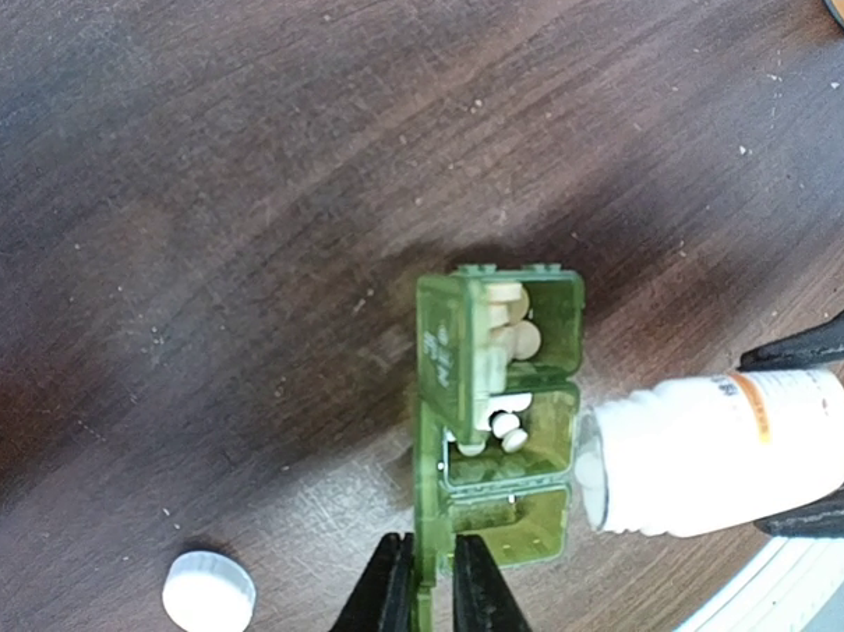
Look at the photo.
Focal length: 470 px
(1) Taking the point where the gripper's fingers meet when closed as the origin, give the x, y, z location of the white bottle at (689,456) in mm along the camera axes, x right, y down, z forward.
Solution: (44, -28, -23)
